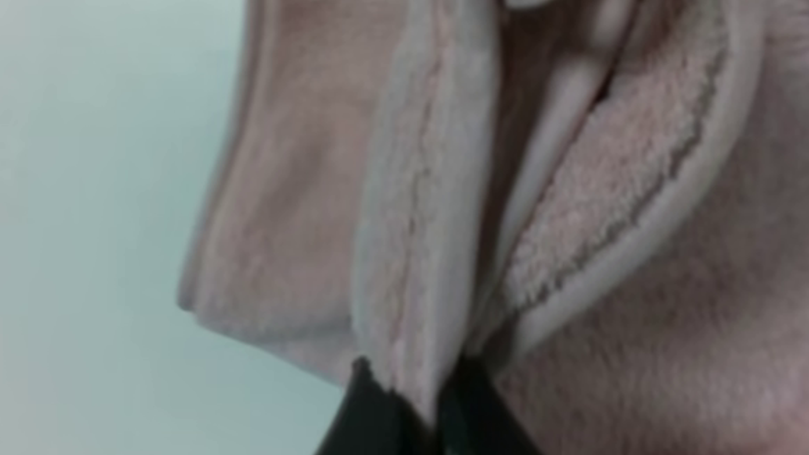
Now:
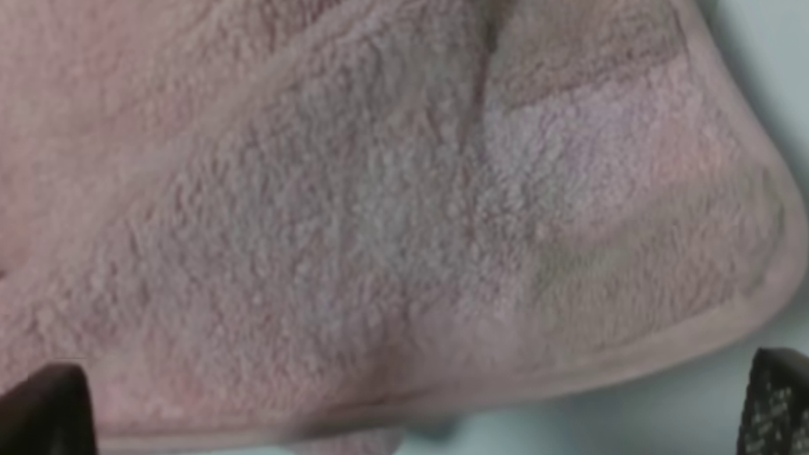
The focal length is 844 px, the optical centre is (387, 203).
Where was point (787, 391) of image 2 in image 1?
on the gripper
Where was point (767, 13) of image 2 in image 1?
out of view
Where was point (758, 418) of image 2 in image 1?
on the gripper
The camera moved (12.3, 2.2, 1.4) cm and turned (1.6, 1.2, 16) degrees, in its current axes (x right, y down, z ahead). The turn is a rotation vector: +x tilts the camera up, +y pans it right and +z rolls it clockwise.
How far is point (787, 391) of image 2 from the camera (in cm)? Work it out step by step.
Same point in image 1: it moves with the camera, so can't triangulate
Depth by eye ≈ 10.1 cm
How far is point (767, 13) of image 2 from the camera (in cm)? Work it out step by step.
Same point in image 1: out of view, so can't triangulate
Depth by eye ≈ 20.4 cm
